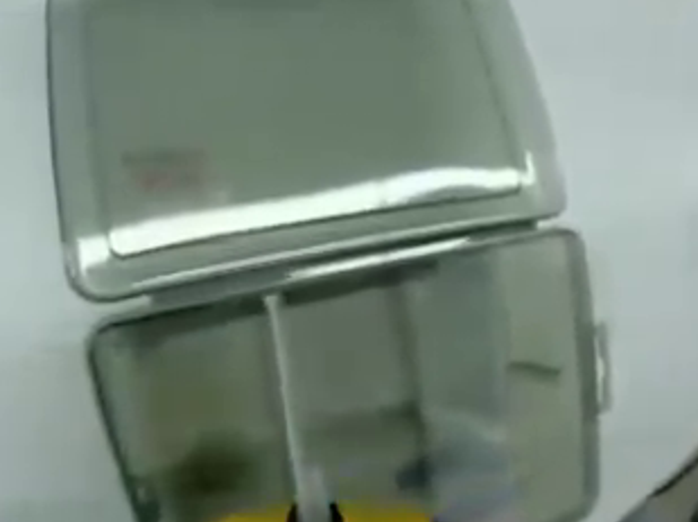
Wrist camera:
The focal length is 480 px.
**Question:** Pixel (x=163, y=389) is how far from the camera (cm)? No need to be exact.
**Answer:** About 14 cm.

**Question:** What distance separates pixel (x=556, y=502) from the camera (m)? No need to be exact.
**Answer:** It's about 0.17 m away.

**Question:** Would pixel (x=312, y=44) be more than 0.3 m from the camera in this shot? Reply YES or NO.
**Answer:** NO.

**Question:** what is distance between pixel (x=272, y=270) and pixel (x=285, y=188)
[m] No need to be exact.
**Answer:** Roughly 0.03 m.

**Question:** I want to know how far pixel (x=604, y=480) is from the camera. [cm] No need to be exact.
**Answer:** It's roughly 23 cm from the lens.

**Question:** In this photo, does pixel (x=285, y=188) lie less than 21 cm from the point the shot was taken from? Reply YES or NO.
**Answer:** YES.

